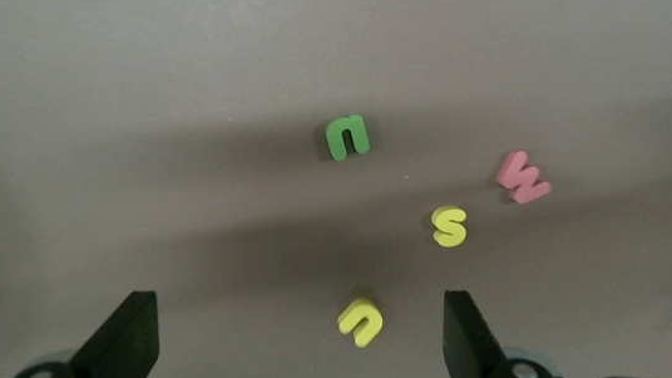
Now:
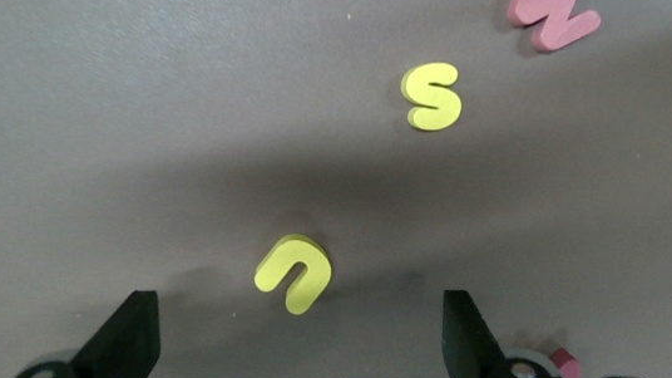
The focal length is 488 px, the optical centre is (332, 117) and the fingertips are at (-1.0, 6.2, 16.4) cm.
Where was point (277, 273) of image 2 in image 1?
[352, 323]
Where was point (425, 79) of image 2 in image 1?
[447, 218]
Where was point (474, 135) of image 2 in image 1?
[471, 250]
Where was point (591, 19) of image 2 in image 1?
[545, 187]
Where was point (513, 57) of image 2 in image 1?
[497, 205]
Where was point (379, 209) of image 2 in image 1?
[413, 288]
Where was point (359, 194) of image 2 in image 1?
[402, 279]
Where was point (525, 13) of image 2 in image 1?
[508, 182]
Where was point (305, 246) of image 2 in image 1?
[369, 307]
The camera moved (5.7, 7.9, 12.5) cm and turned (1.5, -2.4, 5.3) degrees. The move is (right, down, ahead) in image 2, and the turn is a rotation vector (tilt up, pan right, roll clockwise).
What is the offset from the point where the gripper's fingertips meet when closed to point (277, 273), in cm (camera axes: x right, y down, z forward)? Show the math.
In image 1: (352, 323)
Lens distortion: small
Without the rotation = (352, 323) rotated by (-1.5, 2.4, -5.3) degrees = (393, 335)
Disparity in x = 393 - 277 = 116 px
Pixels from centre = 393 - 332 = 61 px
Depth = (focal length * move right - pixels from centre * move ahead) / disparity = (488 * 5.7 - 61 * 12.5) / 116 = (2781.6 - 762.5) / 116 = 2019.1 / 116 = 17.4 cm
Right of the camera = (x - centre x) * depth / focal length = (277 - 332) * 17.4 / 488 = -2.0 cm
Down from the camera = (y - centre y) * depth / focal length = (273 - 117) * 17.4 / 488 = 5.6 cm
From the fingertips = (right, down, depth) - fingertips = (-2.0, 5.6, 17.4) - (-1.0, 6.2, 16.4) = (-1.0, -0.6, 1.0) cm
Between the fingers? maybe
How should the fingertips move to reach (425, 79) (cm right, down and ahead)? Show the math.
In image 1: (447, 218)
Lens distortion: small
Without the rotation = (447, 218) rotated by (-1.5, 2.4, -5.3) degrees = (479, 220)
Disparity in y = 220 - 79 = 141 px
Pixels from centre = 220 - 117 = 103 px
Depth = (focal length * move down - pixels from centre * move ahead) / disparity = (488 * 7.9 - 103 * 12.5) / 141 = (3855.2 - 1287.5) / 141 = 2567.7 / 141 = 18.2 cm
Right of the camera = (x - centre x) * depth / focal length = (425 - 332) * 18.2 / 488 = 3.5 cm
Down from the camera = (y - centre y) * depth / focal length = (79 - 117) * 18.2 / 488 = -1.4 cm
From the fingertips = (right, down, depth) - fingertips = (3.5, -1.4, 18.2) - (-1.0, 6.2, 16.4) = (4.5, -7.6, 1.8) cm
Between the fingers? no
